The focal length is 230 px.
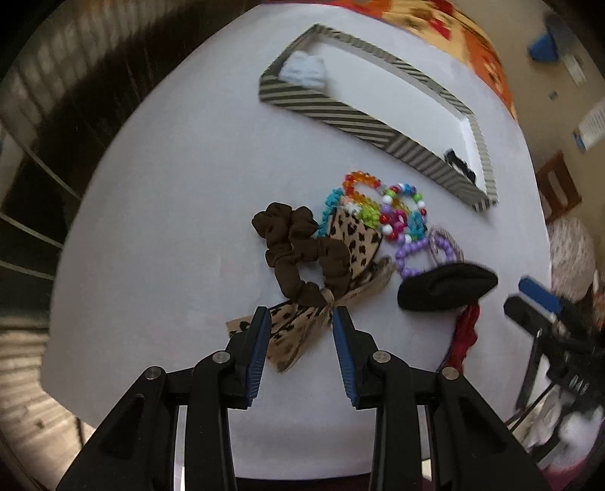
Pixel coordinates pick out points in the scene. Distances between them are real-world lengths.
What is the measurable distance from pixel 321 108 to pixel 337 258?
0.509 feet

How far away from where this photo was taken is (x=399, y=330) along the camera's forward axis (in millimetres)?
189

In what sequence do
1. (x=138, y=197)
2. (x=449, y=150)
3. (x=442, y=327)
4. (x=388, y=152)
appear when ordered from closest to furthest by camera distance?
(x=138, y=197) → (x=442, y=327) → (x=388, y=152) → (x=449, y=150)

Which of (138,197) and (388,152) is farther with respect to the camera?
(388,152)

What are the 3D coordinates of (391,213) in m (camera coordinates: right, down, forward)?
(0.081, -0.037, 0.200)

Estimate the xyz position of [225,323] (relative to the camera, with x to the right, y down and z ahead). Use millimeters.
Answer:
(-56, 51, 156)

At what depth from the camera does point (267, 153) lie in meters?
0.196

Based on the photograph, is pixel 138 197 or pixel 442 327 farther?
pixel 442 327

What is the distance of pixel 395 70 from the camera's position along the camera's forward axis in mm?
286

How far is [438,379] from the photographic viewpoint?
2.45 inches

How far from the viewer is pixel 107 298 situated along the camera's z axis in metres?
0.134

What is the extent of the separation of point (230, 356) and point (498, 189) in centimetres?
47.4

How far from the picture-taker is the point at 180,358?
0.141 meters

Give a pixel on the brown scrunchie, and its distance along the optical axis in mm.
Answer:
(303, 253), 161 mm

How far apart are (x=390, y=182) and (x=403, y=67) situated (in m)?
0.263

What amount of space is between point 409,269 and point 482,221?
18.6 centimetres

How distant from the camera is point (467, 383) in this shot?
0.184 ft

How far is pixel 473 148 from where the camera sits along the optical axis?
28.8 cm
